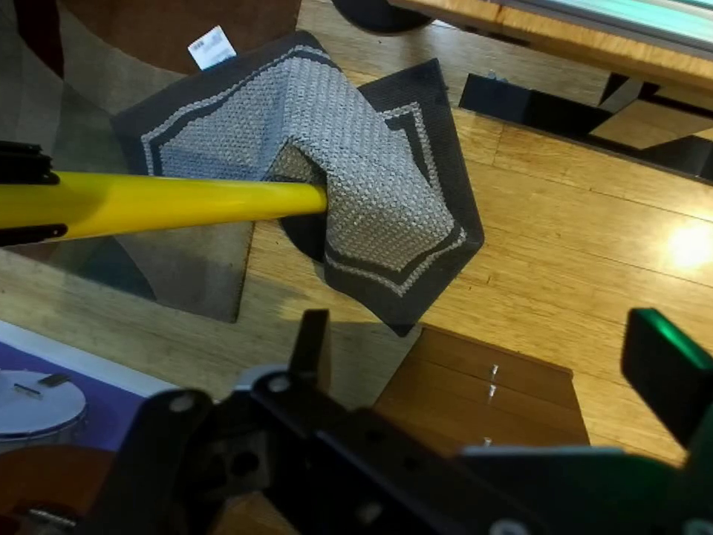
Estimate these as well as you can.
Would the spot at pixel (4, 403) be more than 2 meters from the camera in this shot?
Nope

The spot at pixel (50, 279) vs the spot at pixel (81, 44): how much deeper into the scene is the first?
About 0.24 meters

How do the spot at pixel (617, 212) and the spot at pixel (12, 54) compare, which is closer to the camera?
The spot at pixel (617, 212)

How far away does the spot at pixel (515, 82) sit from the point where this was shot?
About 1.27 meters

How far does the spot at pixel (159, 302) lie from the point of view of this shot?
About 1.66 meters

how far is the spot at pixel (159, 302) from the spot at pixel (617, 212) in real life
About 1.29 meters

